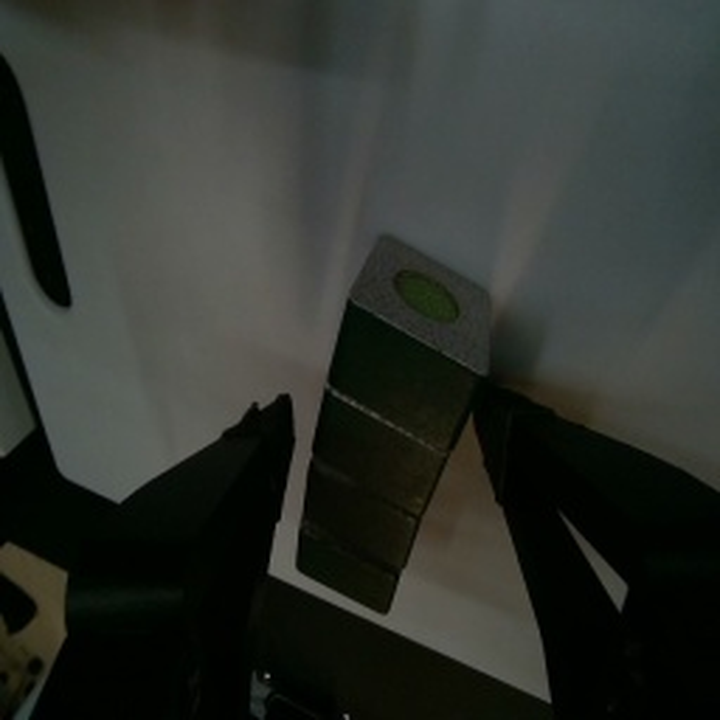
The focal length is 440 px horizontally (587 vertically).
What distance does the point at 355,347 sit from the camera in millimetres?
117

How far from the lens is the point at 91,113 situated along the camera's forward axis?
0.526ft

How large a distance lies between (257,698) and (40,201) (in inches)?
10.62

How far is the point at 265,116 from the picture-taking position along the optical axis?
0.449 ft

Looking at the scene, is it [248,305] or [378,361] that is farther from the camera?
[248,305]

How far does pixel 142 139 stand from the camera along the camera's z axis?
15.7 cm

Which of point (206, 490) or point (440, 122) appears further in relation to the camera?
point (440, 122)

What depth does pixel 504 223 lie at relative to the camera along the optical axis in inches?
4.94

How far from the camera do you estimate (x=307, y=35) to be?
12.2cm

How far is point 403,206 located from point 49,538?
0.365 meters

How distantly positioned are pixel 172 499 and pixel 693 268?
131 mm

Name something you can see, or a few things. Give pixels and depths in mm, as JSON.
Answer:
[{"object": "small box", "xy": [400, 423], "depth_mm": 123}]

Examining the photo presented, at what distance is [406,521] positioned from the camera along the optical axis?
0.138 meters

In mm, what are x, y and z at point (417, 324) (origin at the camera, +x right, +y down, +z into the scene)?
(15, -7, 114)

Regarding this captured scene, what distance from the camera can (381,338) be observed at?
0.373ft

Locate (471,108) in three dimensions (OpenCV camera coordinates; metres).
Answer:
(0.029, -0.050, 0.116)

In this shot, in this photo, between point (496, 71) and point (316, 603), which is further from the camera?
point (316, 603)

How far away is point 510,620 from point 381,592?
76 mm
